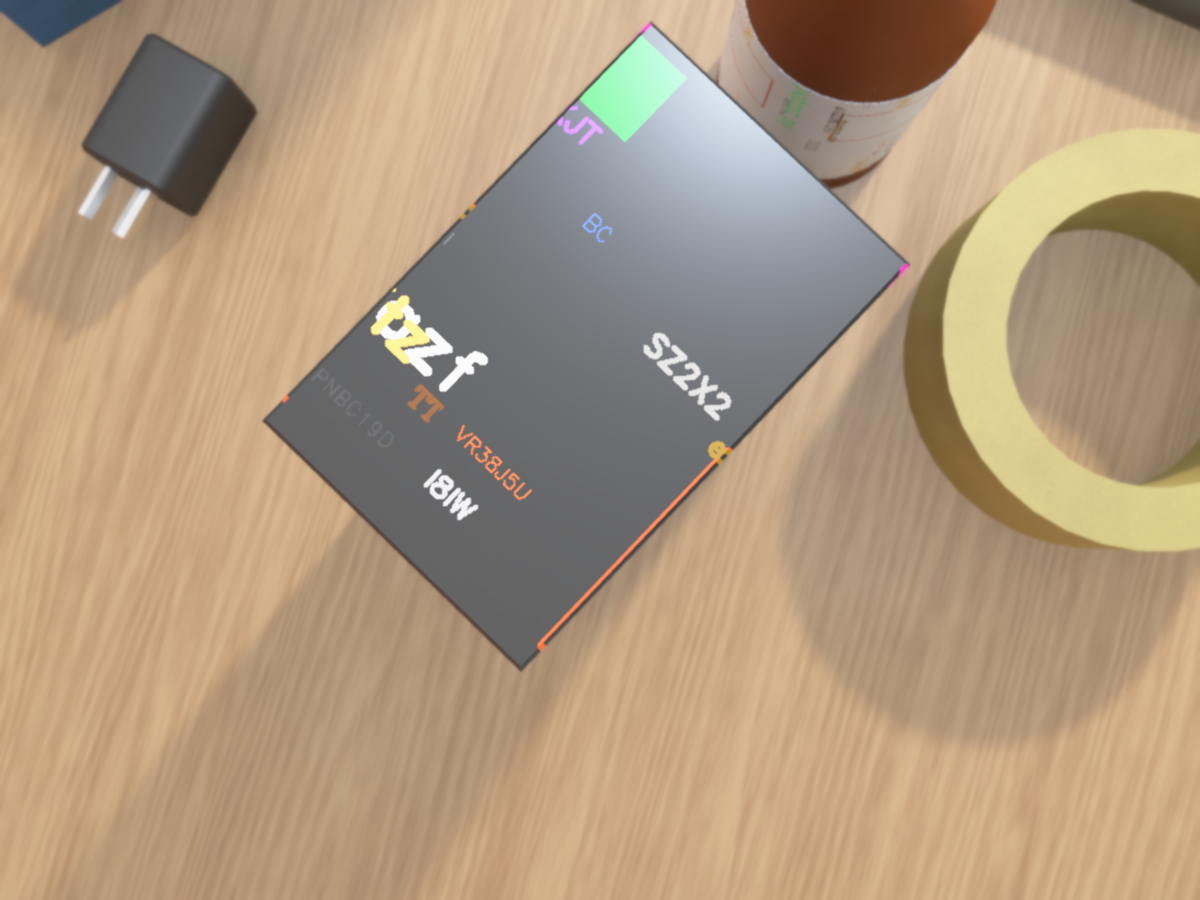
In this photo, of the box at 585,345 and the charger at 165,132, the more distant one is the charger.
Measured from the camera, the point at 385,807 is 0.400 meters away.
From the charger at 165,132 to the point at 261,378 it is 0.073 meters.
The distance between the lens and the point at 769,422 is 0.405 meters.
Looking through the camera, the point at 804,152 is about 0.370 meters away.
Judging by eye, the point at 261,378 is 0.406 meters from the camera.
